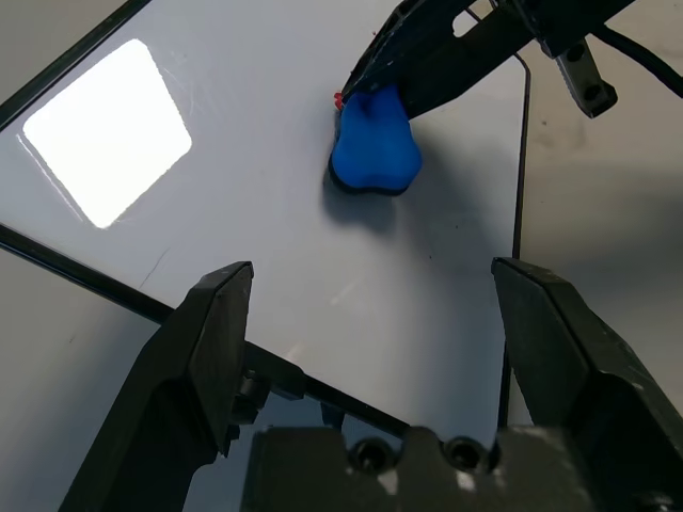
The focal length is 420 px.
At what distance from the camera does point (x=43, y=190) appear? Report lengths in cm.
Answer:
6.4
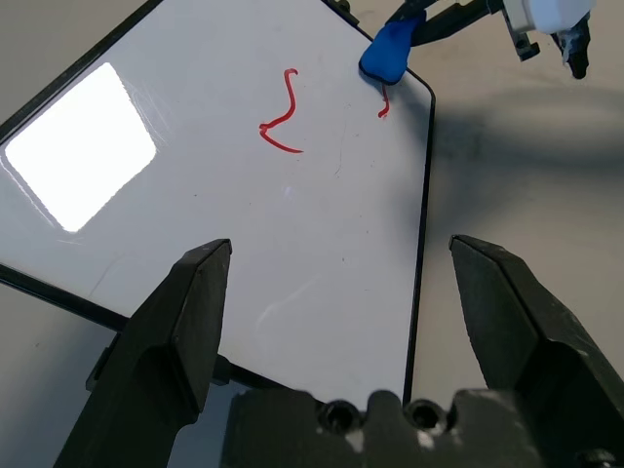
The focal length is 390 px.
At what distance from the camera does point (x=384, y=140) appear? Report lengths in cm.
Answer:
16.0
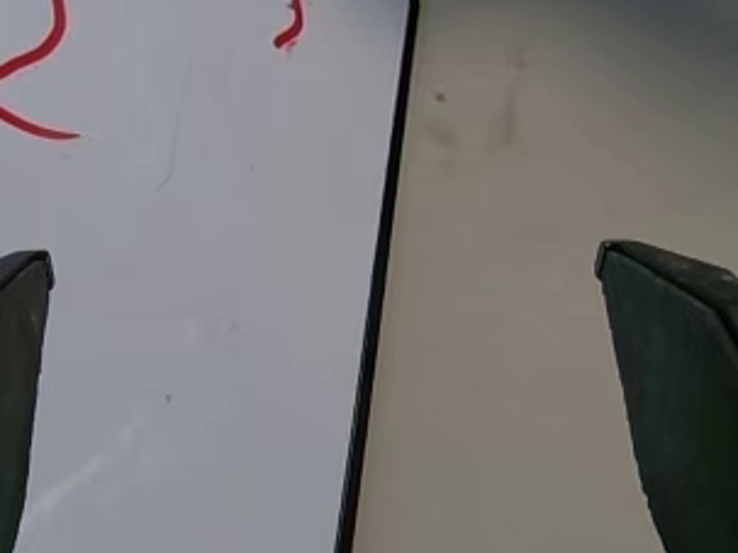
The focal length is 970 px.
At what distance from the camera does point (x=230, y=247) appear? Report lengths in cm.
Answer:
14.1
